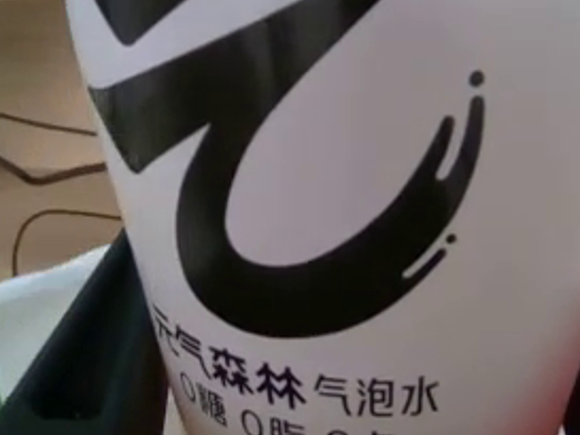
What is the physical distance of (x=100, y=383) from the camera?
0.086 meters

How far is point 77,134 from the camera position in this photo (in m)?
0.493

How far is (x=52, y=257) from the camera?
0.419 meters

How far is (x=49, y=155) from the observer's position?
468mm

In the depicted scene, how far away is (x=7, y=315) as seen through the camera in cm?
23.3

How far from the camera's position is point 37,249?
43.3 cm

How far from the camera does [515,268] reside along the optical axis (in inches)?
2.53

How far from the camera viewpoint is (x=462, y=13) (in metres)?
0.051

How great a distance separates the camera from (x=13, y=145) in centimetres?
46.8

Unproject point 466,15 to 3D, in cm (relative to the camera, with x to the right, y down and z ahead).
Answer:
(1.3, -1.5, 5.2)
